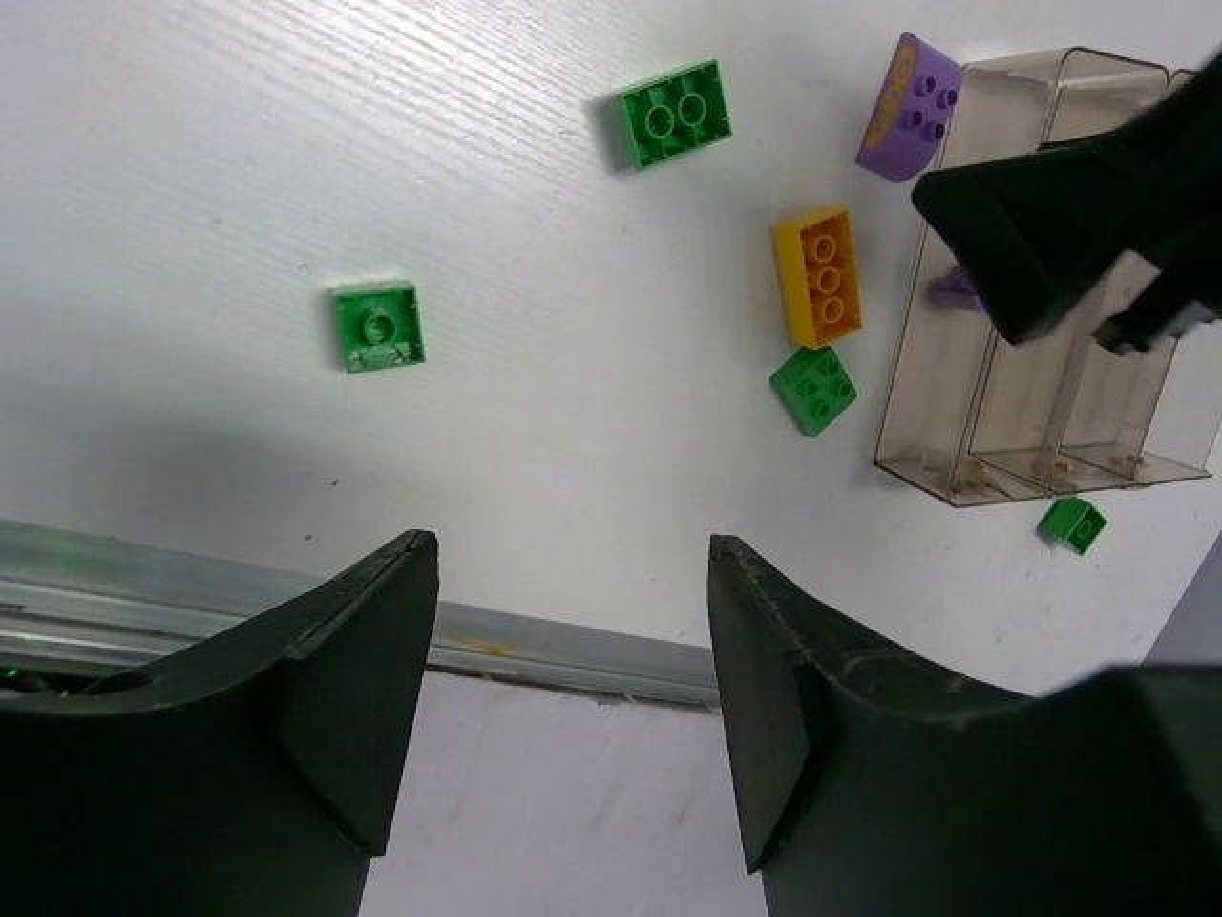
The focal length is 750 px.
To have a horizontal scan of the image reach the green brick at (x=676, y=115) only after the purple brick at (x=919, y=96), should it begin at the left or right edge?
Right
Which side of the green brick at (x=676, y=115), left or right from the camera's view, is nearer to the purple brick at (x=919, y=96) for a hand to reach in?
Right
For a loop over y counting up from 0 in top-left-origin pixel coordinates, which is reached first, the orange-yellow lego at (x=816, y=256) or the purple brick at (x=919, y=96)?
The purple brick
